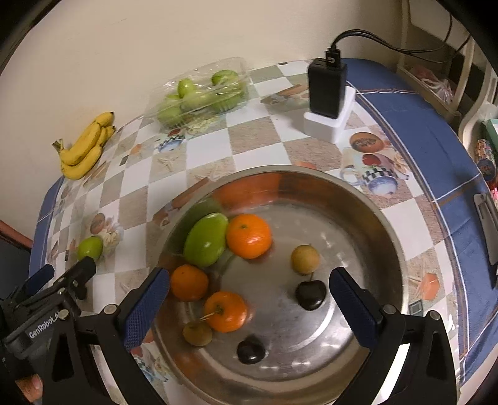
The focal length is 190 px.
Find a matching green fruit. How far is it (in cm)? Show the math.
Pixel: (206, 240)
Edges: (194, 265), (222, 213)
Span in pixels = √((222 - 194)² + (265 - 213)²) = 59 px
Real span ≈ 5.5 cm
Distance = focal length · real span / span in pixels = 190 · 5.5 / 59 = 17.7 cm
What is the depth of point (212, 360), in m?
0.141
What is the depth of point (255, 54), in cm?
30.3
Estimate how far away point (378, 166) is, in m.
0.183
